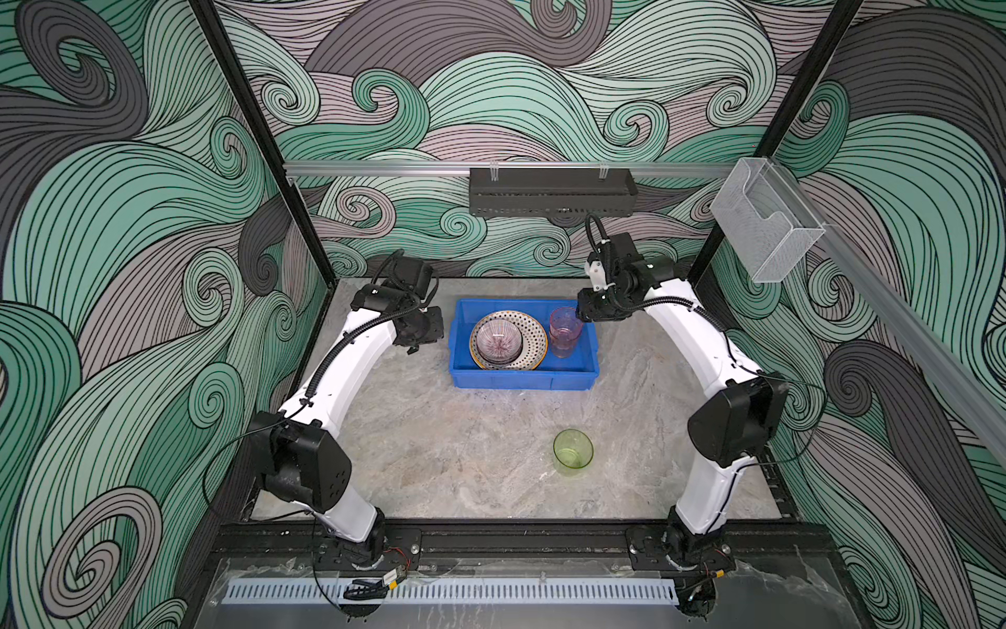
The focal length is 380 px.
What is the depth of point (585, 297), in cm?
76.9
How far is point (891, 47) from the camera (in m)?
0.66
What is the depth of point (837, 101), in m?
0.75
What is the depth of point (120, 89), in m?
0.57
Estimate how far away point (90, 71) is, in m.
0.53
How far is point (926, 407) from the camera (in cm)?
60.1
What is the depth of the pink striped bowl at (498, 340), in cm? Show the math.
Physical size: about 11.3 cm
Edges: (483, 356), (514, 325)
Apparent size = sqrt((514 - 483)^2 + (356 - 325)^2) = 44 px
Depth = focal length * physical size / apparent size = 380 * 11.3 / 44 = 97.6 cm
